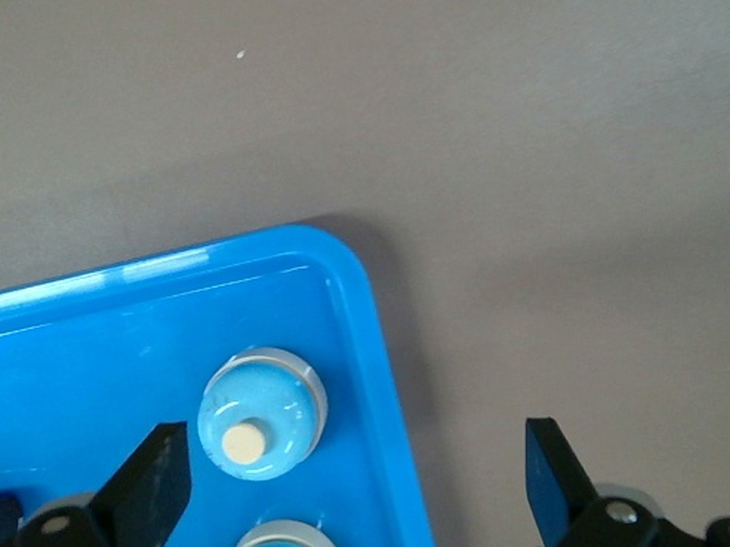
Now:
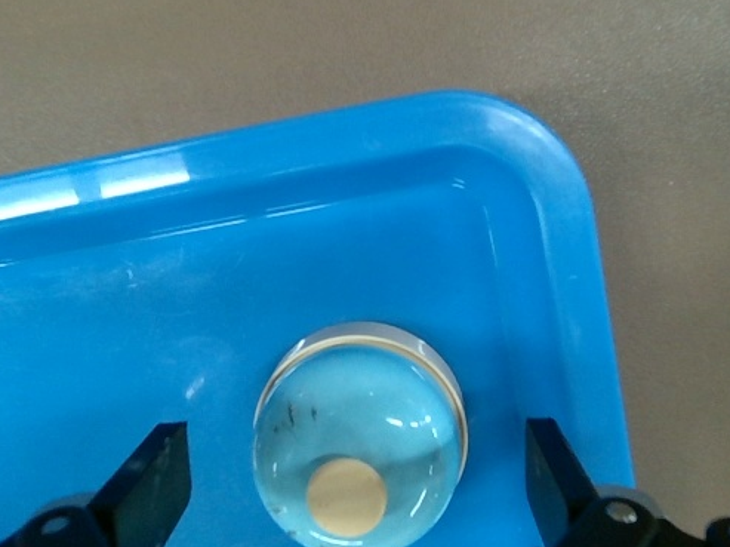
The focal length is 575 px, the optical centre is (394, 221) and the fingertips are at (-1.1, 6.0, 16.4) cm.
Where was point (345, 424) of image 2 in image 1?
[243, 405]
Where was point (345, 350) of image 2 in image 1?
[248, 365]
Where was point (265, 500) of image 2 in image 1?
[205, 449]
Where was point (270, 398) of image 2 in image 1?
[207, 393]
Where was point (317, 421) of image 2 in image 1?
[229, 405]
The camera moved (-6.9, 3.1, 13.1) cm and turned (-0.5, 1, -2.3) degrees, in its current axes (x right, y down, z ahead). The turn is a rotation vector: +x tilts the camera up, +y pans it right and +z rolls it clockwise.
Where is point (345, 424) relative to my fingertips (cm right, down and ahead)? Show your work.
In image 1: (243, 405)
Lens distortion: small
Corrected for the turn = (243, 405) rotated by (0.5, -1, 2.3) degrees = (225, 394)
Disparity in x = 225 - 345 = -120 px
Pixels from centre = 225 - 394 = -169 px
Depth = (focal length * move right - pixels from centre * move ahead) / disparity = (575 * (-6.9) - (-169) * 13.1) / (-120) = (-3967.5 - (-2213.9)) / (-120) = -1753.6 / (-120) = 14.6 cm
Right of the camera = (x - centre x) * depth / focal length = (345 - 394) * 14.6 / 575 = -1.2 cm
Down from the camera = (y - centre y) * depth / focal length = (424 - 221) * 14.6 / 575 = 5.2 cm
From the fingertips = (right, down, depth) - fingertips = (-1.2, 5.2, 14.6) - (-1.1, 6.0, 16.4) = (-0.1, -0.8, -1.8) cm
Would the fingertips close on that exact spot? yes
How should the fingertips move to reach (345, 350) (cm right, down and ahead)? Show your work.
In image 1: (248, 365)
Lens distortion: small
Corrected for the turn = (248, 365) rotated by (0.5, -1, 2.3) degrees = (232, 354)
Disparity in x = 232 - 345 = -113 px
Pixels from centre = 232 - 394 = -162 px
Depth = (focal length * move right - pixels from centre * move ahead) / disparity = (575 * (-6.9) - (-162) * 13.1) / (-113) = (-3967.5 - (-2122.2)) / (-113) = -1845.3 / (-113) = 16.3 cm
Right of the camera = (x - centre x) * depth / focal length = (345 - 394) * 16.3 / 575 = -1.4 cm
Down from the camera = (y - centre y) * depth / focal length = (350 - 221) * 16.3 / 575 = 3.7 cm
From the fingertips = (right, down, depth) - fingertips = (-1.4, 3.7, 16.3) - (-1.1, 6.0, 16.4) = (-0.3, -2.3, -0.1) cm
Would the fingertips close on that exact spot? no
